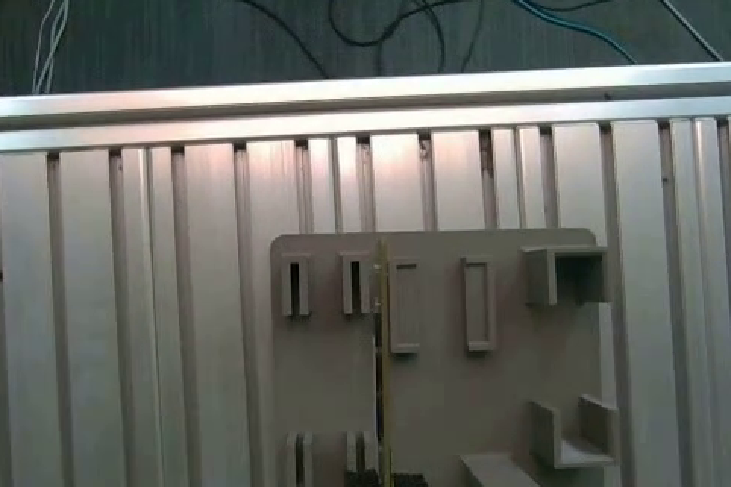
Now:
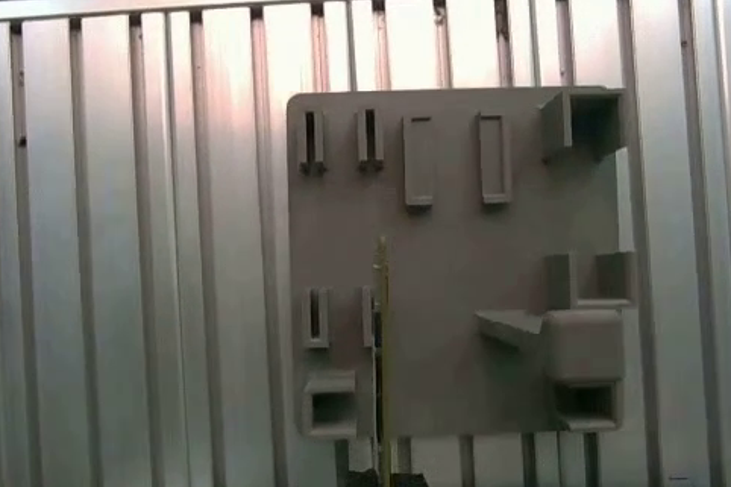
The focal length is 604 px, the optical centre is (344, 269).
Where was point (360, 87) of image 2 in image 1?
[345, 224]
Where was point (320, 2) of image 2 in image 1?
[304, 138]
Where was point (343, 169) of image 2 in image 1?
[328, 314]
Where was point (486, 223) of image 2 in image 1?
[469, 368]
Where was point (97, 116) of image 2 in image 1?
[76, 251]
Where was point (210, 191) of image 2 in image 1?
[192, 330]
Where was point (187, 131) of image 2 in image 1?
[169, 266]
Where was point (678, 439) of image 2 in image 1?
out of view
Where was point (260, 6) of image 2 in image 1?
[243, 141]
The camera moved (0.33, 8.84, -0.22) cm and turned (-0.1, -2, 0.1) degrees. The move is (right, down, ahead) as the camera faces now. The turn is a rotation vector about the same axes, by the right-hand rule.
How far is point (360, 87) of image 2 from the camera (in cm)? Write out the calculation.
In image 1: (345, 224)
Lens distortion: small
Without the rotation = (345, 224) rotated by (0.1, 2, -0.1) degrees = (366, 223)
Disparity in y = 223 - 87 = 136 px
Pixels from centre = 223 - 269 = -46 px
Depth = (focal length × move down - pixels from centre × move ahead) / disparity = (604 × 8.84 - (-46) × (-0.22)) / 136 = (5339.36 - 10.12) / 136 = 5329.24 / 136 = 39.2 cm
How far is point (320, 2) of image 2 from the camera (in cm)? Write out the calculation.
In image 1: (304, 138)
Lens distortion: small
Without the rotation = (304, 138) rotated by (0.1, 2, -0.1) degrees = (325, 137)
Disparity in y = 137 - 2 = 135 px
Pixels from centre = 137 - 269 = -132 px
Depth = (focal length × move down - pixels from centre × move ahead) / disparity = (604 × 8.84 - (-132) × (-0.22)) / 135 = (5339.36 - 29.04) / 135 = 5310.32 / 135 = 39.3 cm
